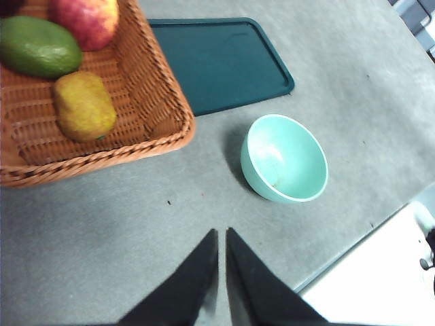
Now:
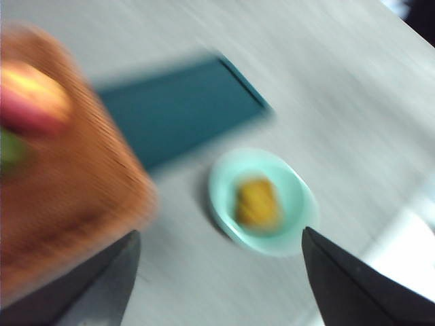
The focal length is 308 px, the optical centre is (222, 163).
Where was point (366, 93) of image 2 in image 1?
[375, 90]
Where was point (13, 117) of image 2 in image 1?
[71, 19]
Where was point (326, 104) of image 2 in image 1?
[341, 91]
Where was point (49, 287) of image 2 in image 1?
on the gripper
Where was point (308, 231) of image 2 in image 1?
on the gripper
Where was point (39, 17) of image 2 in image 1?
out of view
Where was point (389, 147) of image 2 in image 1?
[389, 142]
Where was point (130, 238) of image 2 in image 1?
on the gripper
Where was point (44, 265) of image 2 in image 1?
[91, 155]
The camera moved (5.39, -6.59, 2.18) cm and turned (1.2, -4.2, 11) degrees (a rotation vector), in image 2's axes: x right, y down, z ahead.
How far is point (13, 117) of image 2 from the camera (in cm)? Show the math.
Match in image 1: (71, 19)
Lens distortion: small
Without the rotation = (71, 19) rotated by (-1.2, 4.2, -11) degrees = (76, 59)
Disparity in x = 76 − 13 = 63 px
Pixels from centre = 76 − 222 = -146 px
Depth = (focal length × move right − pixels from centre × move ahead) ÷ disparity = (308 × 5.39 − (-146) × 2.18) ÷ 63 = (1660.12 − (-318.28)) ÷ 63 = 1978.4 ÷ 63 = 31.4 cm
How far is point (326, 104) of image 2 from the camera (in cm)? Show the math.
Match in image 1: (341, 91)
Lens distortion: small
Without the rotation = (341, 91) rotated by (-1.2, 4.2, -11) degrees = (351, 72)
Disparity in y = 72 − 104 = -32 px
Pixels from centre = 72 − 163 = -91 px
Depth = (focal length × move down − pixels from centre × move ahead) ÷ disparity = (308 × (-6.59) − (-91) × 2.18) ÷ (-32) = (-2029.72 − (-198.38)) ÷ (-32) = -1831.34 ÷ (-32) = 57.2 cm
